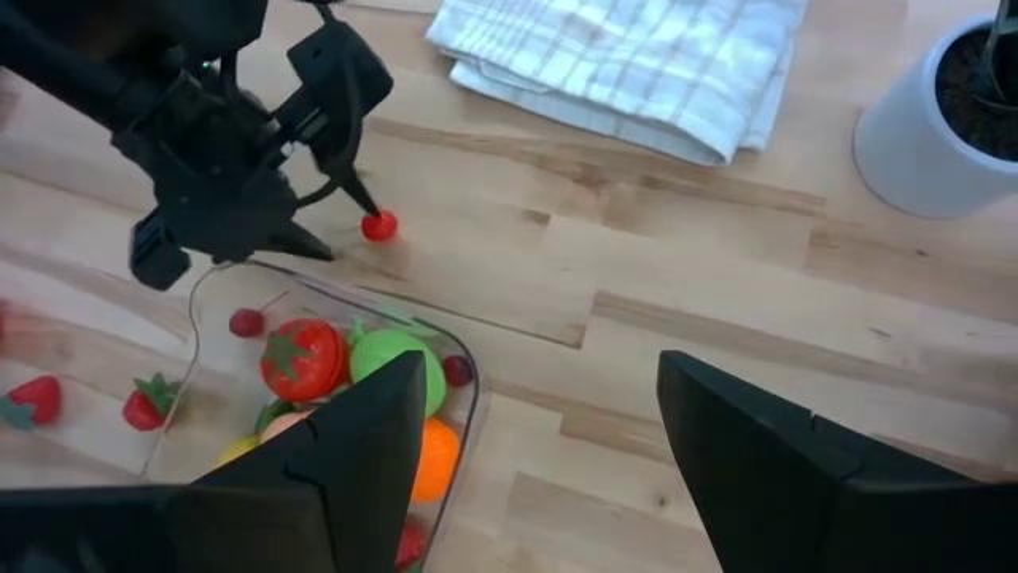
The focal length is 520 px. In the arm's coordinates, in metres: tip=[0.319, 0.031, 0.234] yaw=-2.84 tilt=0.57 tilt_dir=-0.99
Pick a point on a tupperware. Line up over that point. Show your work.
Tupperware: pixel (318, 358)
Going straight down, the gripper lands at: (585, 377)
Error right in the picture ~ -0.162 m
Error up in the picture ~ 0.010 m
Picture right, in the arm's axes = (cos(yaw), sin(yaw)) = (cos(-2.84), sin(-2.84)) = (-0.955, -0.297)
Picture up, in the arm's axes = (-sin(yaw), cos(yaw)) = (0.297, -0.955)
Move = error right * picture right + error up * picture up = -0.162 * (-0.955, -0.297) + 0.010 * (0.297, -0.955) = (0.158, 0.039) m
New position = tip + move = (0.319, 0.031) + (0.158, 0.039) = (0.477, 0.070) m
Length of the move = sqrt(0.158**2 + 0.039**2) = 0.163 m
Lined up to begin with (within 0.02 m)? 0.163 >= 0.02, so no
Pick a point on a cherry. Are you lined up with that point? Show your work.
Cherry: pixel (379, 226)
Going straight down, the gripper lands at: (585, 377)
Error right in the picture ~ -0.142 m
Error up in the picture ~ 0.104 m
Picture right, in the arm's axes = (cos(yaw), sin(yaw)) = (cos(-2.84), sin(-2.84)) = (-0.955, -0.297)
Picture up, in the arm's axes = (-sin(yaw), cos(yaw)) = (0.297, -0.955)
Move = error right * picture right + error up * picture up = -0.142 * (-0.955, -0.297) + 0.104 * (0.297, -0.955) = (0.166, -0.057) m
New position = tip + move = (0.319, 0.031) + (0.166, -0.057) = (0.485, -0.026) m
Length of the move = sqrt(0.166**2 + (-0.057)**2) = 0.176 m
Lined up (within 0.02 m)? 0.176 >= 0.02, so no
